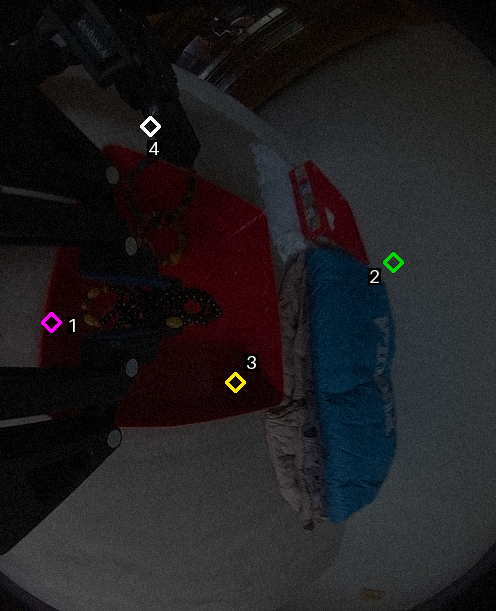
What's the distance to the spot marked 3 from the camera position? Approximately 282mm
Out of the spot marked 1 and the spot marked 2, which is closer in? The spot marked 1
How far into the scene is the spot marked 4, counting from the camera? Approximately 88mm
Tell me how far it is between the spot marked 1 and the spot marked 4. Approximately 178mm
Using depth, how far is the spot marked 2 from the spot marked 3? Approximately 525mm
